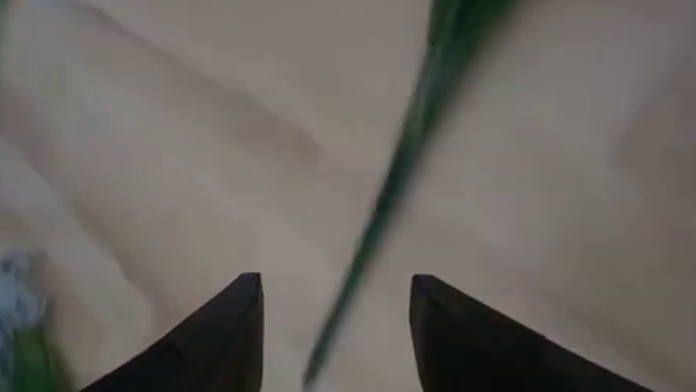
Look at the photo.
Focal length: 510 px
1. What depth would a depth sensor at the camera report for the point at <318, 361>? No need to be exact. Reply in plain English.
Looking through the camera, the point at <318, 361> is about 24 cm away.
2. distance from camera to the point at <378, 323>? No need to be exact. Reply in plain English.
Along the camera's viewing axis, the point at <378, 323> is 22 cm out.
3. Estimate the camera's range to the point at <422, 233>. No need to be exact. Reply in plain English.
The point at <422, 233> appears at a camera distance of 21 cm.
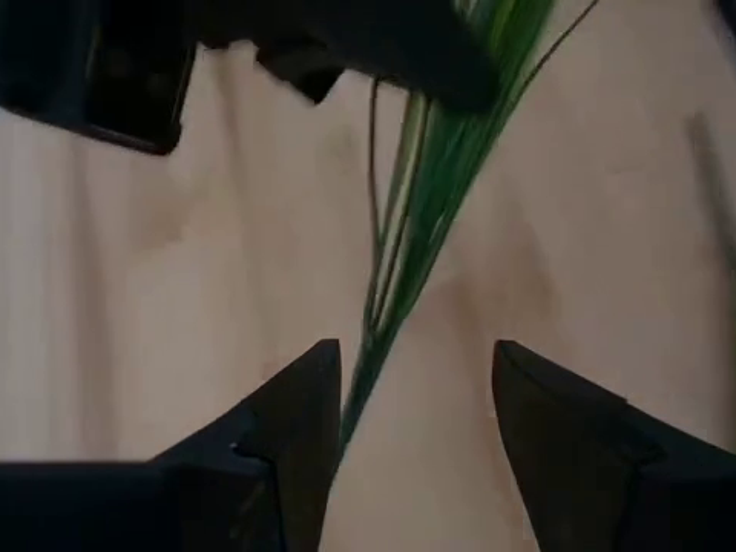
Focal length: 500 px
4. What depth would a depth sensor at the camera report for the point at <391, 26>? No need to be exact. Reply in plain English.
Looking through the camera, the point at <391, 26> is about 12 cm away.
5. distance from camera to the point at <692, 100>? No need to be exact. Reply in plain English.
Along the camera's viewing axis, the point at <692, 100> is 30 cm out.
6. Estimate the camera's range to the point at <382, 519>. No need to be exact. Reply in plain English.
The point at <382, 519> appears at a camera distance of 28 cm.
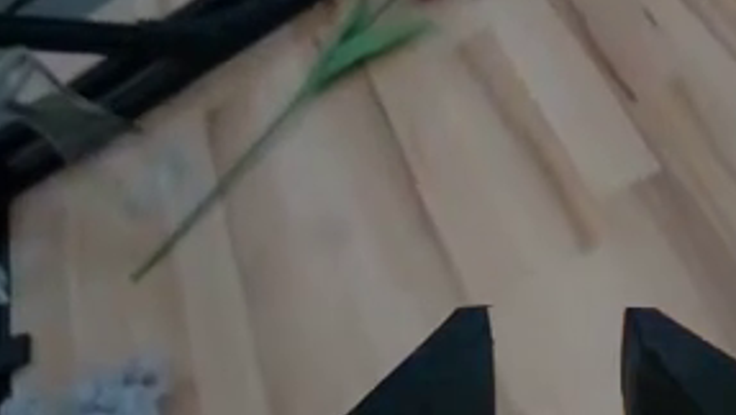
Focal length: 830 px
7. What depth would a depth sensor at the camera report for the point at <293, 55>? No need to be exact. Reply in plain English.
Looking through the camera, the point at <293, 55> is about 67 cm away.
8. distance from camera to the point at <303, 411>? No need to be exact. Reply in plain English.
Along the camera's viewing axis, the point at <303, 411> is 50 cm out.
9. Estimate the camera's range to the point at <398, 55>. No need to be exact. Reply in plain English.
The point at <398, 55> appears at a camera distance of 61 cm.
